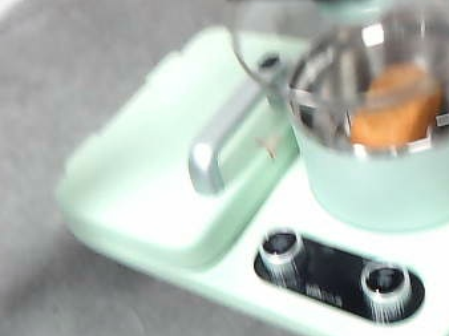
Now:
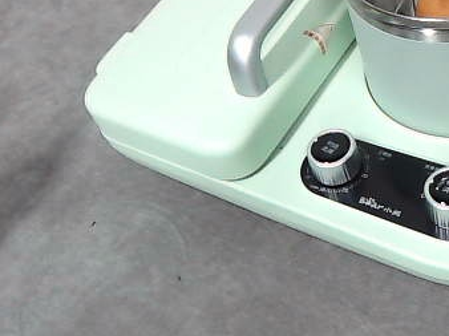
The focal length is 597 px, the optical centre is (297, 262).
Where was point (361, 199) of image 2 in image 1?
[308, 290]
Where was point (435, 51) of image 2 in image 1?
[366, 166]
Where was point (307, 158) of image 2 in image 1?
[259, 253]
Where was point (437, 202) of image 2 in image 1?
[373, 293]
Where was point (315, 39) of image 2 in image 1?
[265, 147]
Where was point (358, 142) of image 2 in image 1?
[303, 239]
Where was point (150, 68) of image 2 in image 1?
[116, 170]
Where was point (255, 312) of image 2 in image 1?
out of view
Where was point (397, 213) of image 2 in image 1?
[339, 302]
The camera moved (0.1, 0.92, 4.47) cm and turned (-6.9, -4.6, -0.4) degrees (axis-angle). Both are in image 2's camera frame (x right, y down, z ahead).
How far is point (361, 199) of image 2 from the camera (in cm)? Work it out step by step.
In image 1: (308, 290)
Lens distortion: small
With the camera's turn undone = (308, 290) rotated by (6.9, 4.6, 0.4) degrees = (356, 218)
Parallax in y = 218 − 199 = 19 px
Pixels from centre = 218 − 262 = -44 px
Depth = (focal length × move down − pixels from centre × move ahead) ÷ parallax = (597 × 0.92 − (-44) × 4.47) ÷ 19 = (549.24 − (-196.68)) ÷ 19 = 745.92 ÷ 19 = 39.3 cm
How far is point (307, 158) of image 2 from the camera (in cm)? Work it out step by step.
In image 1: (259, 253)
Lens distortion: small
With the camera's turn undone = (259, 253) rotated by (6.9, 4.6, 0.4) degrees = (307, 181)
Parallax in y = 181 − 158 = 23 px
Pixels from centre = 181 − 262 = -81 px
Depth = (focal length × move down − pixels from centre × move ahead) ÷ parallax = (597 × 0.92 − (-81) × 4.47) ÷ 23 = (549.24 − (-362.07)) ÷ 23 = 911.31 ÷ 23 = 39.6 cm
